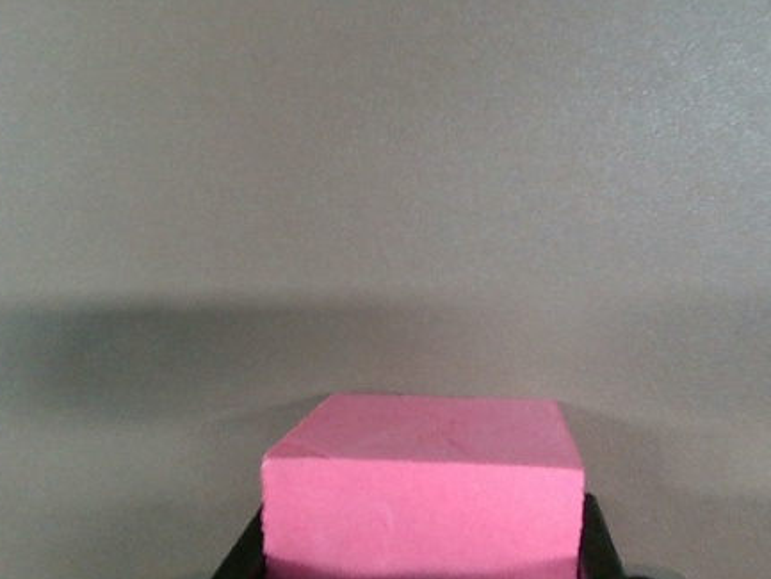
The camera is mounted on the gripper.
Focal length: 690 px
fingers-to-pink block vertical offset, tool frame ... Up 0.8 inches.
